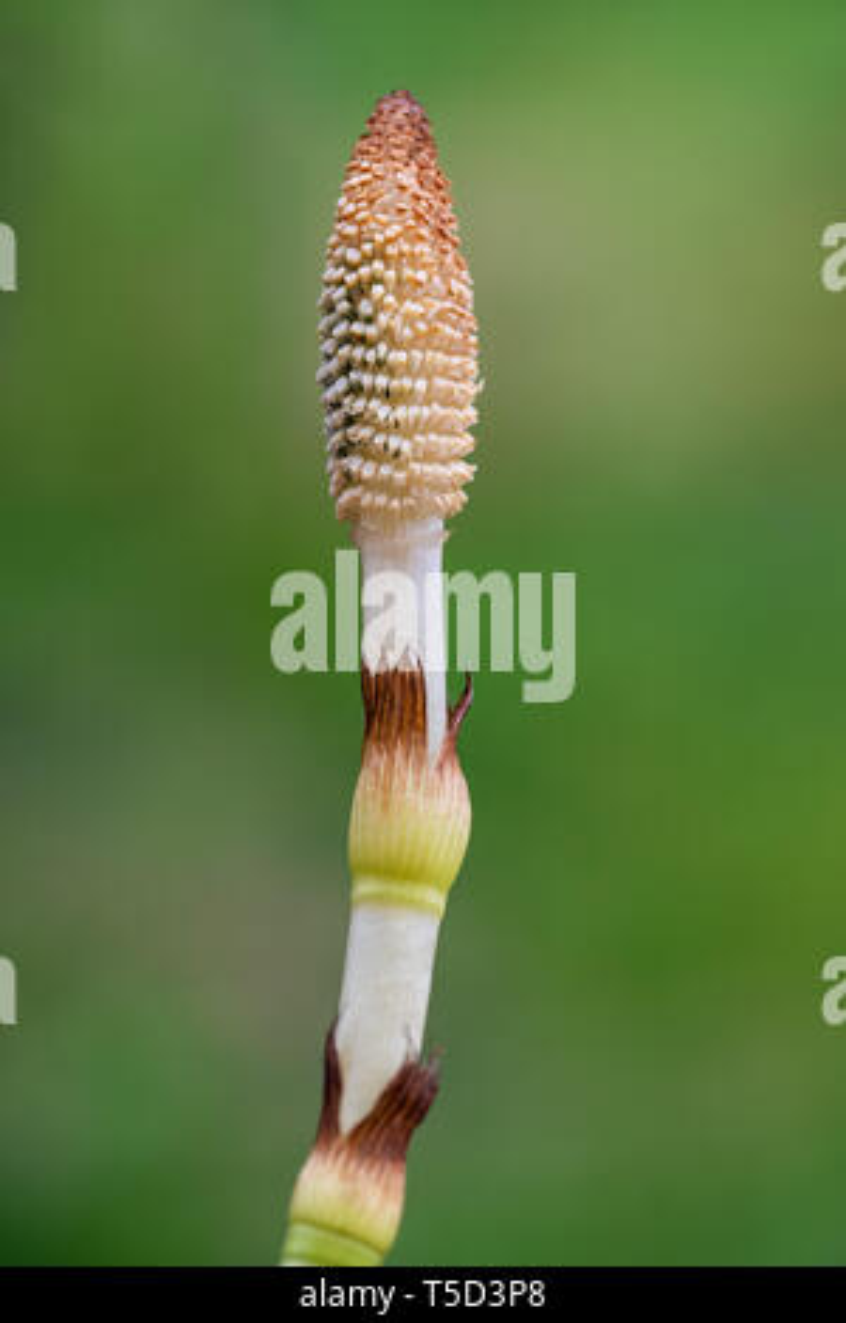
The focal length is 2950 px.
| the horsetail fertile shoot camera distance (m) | 0.226 |
